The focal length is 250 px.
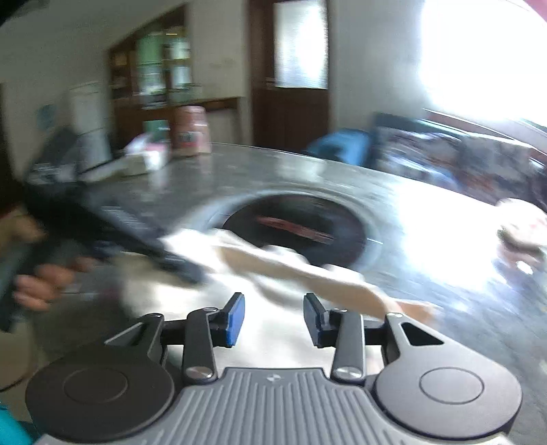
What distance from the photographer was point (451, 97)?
1.729 m

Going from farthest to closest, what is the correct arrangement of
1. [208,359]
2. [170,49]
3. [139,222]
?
[170,49] > [139,222] > [208,359]

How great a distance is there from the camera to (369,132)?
1676 millimetres

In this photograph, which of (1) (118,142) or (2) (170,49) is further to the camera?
(1) (118,142)

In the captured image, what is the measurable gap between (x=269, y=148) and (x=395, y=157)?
1.409m

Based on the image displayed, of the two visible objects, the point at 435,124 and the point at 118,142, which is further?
the point at 118,142

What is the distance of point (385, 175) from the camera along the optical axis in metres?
0.546

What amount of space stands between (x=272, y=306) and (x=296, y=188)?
0.314 metres

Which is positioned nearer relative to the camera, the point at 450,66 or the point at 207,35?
the point at 450,66

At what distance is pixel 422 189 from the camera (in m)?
0.486

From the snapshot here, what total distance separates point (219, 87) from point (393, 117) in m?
1.754

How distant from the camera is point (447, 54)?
1.532 meters

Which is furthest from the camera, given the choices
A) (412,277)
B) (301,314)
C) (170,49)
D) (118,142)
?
(118,142)

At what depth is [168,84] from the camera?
271.4 cm

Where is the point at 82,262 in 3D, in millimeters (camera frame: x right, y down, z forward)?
(-160, 22, 169)

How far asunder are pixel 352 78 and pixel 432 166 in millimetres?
928

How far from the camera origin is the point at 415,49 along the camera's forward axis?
1.293 meters

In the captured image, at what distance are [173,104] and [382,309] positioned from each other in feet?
8.631

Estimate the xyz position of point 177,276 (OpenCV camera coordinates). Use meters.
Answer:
(-0.087, 0.036, 0.218)

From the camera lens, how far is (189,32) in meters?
2.075

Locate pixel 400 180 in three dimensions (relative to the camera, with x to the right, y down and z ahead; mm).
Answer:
(292, -128, 523)

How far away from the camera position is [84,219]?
151 millimetres

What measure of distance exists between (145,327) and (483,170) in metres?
1.904
